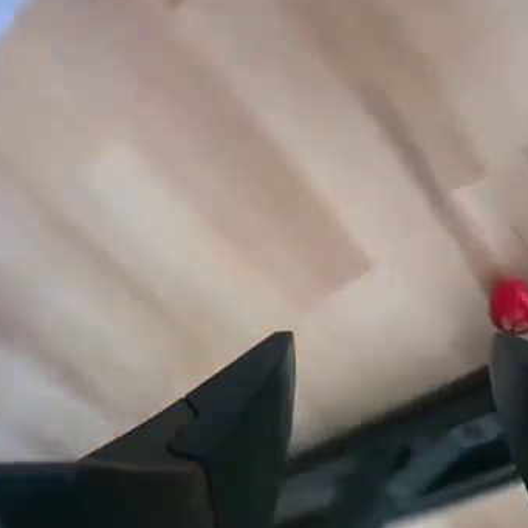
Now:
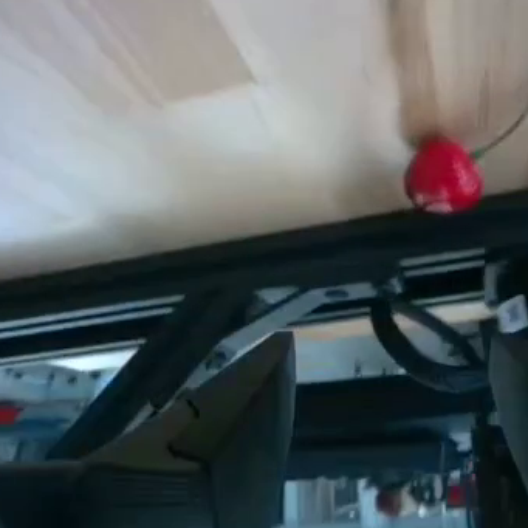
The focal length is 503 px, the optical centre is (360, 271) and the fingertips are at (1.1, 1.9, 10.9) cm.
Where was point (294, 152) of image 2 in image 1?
[414, 314]
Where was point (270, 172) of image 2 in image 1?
[400, 333]
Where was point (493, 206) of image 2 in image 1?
out of view
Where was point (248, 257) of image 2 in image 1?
[401, 414]
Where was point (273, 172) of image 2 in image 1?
[402, 332]
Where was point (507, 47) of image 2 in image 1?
[515, 206]
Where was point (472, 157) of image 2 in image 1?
out of view
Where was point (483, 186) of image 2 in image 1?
out of view
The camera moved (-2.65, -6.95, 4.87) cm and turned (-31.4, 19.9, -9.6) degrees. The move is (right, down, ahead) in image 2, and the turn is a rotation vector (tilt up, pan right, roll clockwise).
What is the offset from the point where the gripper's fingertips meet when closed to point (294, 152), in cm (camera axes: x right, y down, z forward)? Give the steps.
In image 1: (414, 314)
Lens distortion: small
Corrected for the turn = (414, 314) rotated by (31.4, -19.9, 9.6) degrees = (246, 9)
Disparity in y = 9 - 152 = -143 px
Pixels from centre = 9 - 271 = -262 px
Depth = (focal length * move down - pixels from centre * move ahead) / disparity = (503 * (-6.95) - (-262) * 4.87) / (-143) = (-3495.85 - (-1275.94)) / (-143) = -2219.91 / (-143) = 15.5 cm
Right of the camera = (x - centre x) * depth / focal length = (294 - 360) * 15.5 / 503 = -2.0 cm
Down from the camera = (y - centre y) * depth / focal length = (152 - 271) * 15.5 / 503 = -3.7 cm
From the fingertips = (right, down, depth) - fingertips = (-2.0, -3.7, 15.5) - (1.1, 1.9, 10.9) = (-3.1, -5.6, 4.6) cm
Between the fingers? no
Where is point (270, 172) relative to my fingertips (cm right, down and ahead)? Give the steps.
In image 1: (400, 333)
Lens distortion: small
Corrected for the turn = (400, 333) rotated by (31.4, -19.9, 9.6) degrees = (227, 28)
Disparity in y = 28 - 172 = -144 px
Pixels from centre = 28 - 271 = -243 px
Depth = (focal length * move down - pixels from centre * move ahead) / disparity = (503 * (-6.95) - (-243) * 4.87) / (-144) = (-3495.85 - (-1183.41)) / (-144) = -2312.44 / (-144) = 16.1 cm
Right of the camera = (x - centre x) * depth / focal length = (270 - 360) * 16.1 / 503 = -2.9 cm
Down from the camera = (y - centre y) * depth / focal length = (172 - 271) * 16.1 / 503 = -3.2 cm
From the fingertips = (right, down, depth) - fingertips = (-2.9, -3.2, 16.1) - (1.1, 1.9, 10.9) = (-4.0, -5.1, 5.2) cm
Between the fingers? no
